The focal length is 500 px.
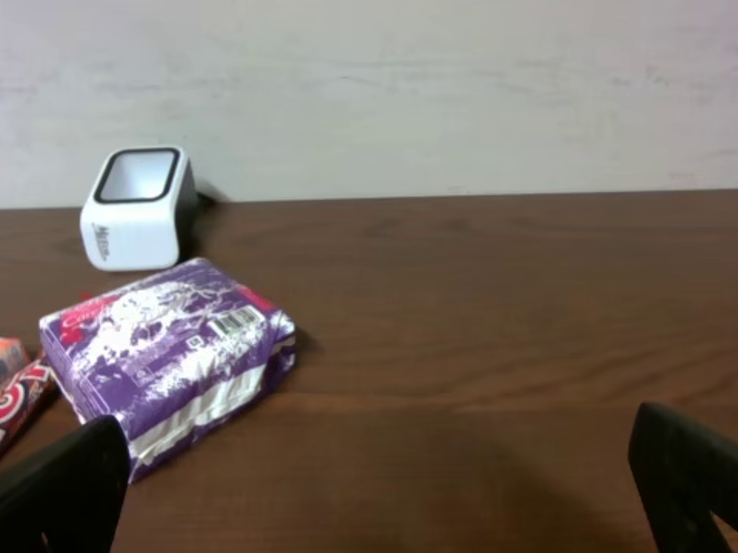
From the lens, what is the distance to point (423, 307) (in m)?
0.412

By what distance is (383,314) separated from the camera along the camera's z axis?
1.329ft

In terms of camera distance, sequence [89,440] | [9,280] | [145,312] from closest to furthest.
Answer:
[89,440]
[145,312]
[9,280]

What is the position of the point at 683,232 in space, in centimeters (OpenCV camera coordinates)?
(32.4, -4.5, 51.0)

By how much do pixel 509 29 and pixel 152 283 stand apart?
1.419 feet

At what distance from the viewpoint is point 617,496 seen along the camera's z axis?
0.261m

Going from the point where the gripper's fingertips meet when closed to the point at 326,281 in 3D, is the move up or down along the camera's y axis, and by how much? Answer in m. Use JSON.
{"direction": "up", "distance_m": 0.030}

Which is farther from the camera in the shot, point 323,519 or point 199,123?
point 199,123

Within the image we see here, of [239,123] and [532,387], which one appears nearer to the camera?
[532,387]

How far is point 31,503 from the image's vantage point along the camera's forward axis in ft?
0.218

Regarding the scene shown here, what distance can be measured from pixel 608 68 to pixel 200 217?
1.588 ft

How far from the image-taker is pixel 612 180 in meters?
0.603

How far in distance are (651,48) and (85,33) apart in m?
0.598

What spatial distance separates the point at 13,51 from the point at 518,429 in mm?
617

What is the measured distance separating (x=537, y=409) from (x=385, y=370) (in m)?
0.102

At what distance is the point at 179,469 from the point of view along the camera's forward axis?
0.286 m

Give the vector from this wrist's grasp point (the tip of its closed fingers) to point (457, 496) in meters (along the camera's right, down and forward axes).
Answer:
(0.047, 0.083, 0.169)

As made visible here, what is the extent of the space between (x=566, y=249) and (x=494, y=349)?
0.583 feet

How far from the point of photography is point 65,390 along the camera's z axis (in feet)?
0.994

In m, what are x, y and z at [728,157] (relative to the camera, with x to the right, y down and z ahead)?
(0.427, -0.142, 0.588)

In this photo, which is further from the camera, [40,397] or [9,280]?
[9,280]

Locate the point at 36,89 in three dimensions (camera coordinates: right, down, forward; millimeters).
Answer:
(-367, -206, 544)

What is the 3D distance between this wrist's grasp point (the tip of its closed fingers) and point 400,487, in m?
0.194

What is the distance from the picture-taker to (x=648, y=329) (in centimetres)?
37.6

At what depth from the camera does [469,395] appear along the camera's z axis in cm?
32.6

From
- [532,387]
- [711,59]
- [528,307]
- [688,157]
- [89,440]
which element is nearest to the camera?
[89,440]

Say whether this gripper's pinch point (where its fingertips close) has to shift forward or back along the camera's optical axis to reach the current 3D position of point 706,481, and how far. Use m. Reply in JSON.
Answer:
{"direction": "back", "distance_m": 0.019}
